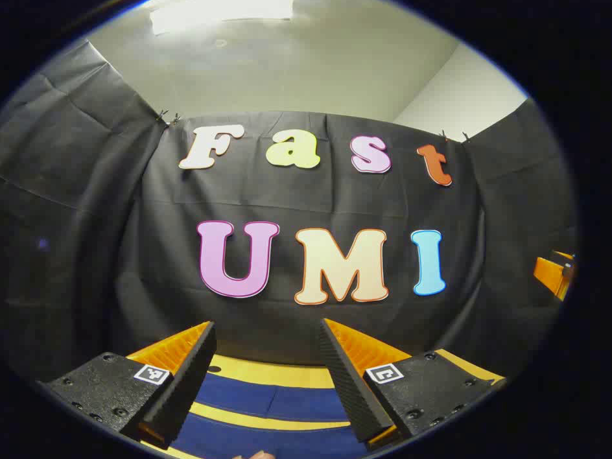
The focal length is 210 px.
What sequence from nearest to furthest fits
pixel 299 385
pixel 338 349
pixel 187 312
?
pixel 338 349 < pixel 299 385 < pixel 187 312

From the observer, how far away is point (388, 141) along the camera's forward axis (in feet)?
1.906

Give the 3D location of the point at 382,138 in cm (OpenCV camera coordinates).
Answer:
(26.0, -32.8, 58.0)

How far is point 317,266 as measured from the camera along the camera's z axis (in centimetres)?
49.1

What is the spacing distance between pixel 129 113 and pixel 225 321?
2.801 feet

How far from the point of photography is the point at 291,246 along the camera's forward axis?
0.492 metres

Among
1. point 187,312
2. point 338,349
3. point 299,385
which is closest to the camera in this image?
point 338,349

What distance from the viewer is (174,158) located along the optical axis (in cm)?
54.4

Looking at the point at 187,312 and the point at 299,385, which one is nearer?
the point at 299,385

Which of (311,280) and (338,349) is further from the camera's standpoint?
(311,280)

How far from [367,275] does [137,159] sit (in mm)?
827

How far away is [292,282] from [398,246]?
0.989 ft

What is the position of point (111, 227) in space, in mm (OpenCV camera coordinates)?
(-588, -14, 426)

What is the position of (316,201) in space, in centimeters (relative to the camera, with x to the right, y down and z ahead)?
(2.8, -7.9, 52.0)

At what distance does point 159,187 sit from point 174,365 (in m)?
0.638

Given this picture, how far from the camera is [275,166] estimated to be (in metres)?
0.536

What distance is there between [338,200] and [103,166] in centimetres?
71.1

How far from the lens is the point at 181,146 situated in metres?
0.550

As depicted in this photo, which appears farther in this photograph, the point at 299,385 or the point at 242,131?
the point at 242,131

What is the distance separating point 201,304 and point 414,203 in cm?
68.6

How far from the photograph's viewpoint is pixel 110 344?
1.242 feet

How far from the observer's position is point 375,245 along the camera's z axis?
0.514 metres

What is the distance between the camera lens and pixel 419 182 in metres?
0.570
